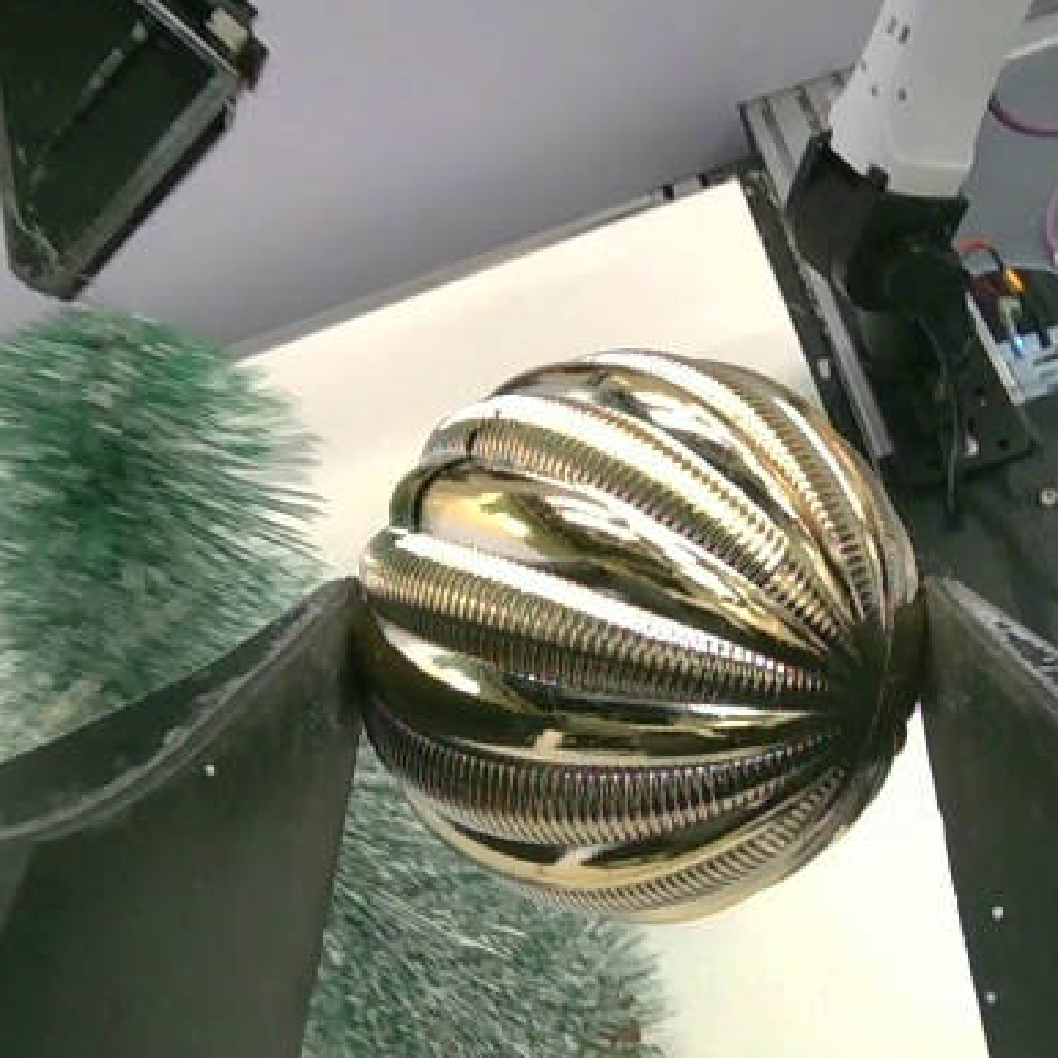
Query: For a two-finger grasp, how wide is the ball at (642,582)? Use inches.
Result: 2.7 in.
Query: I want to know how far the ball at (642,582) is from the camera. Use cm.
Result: 12.1 cm.
